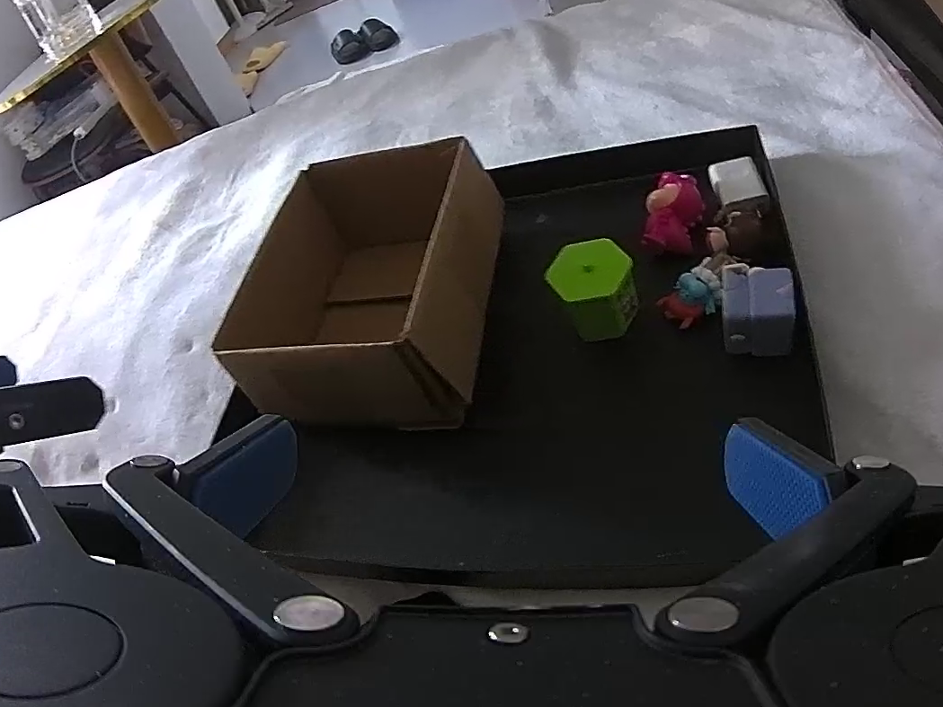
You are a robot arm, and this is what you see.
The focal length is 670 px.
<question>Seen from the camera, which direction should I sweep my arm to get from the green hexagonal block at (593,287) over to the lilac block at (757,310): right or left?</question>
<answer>right</answer>
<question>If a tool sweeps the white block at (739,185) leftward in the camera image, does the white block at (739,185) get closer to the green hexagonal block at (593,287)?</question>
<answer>yes</answer>
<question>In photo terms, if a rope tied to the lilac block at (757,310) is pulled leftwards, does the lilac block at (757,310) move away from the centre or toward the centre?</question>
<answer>toward the centre</answer>
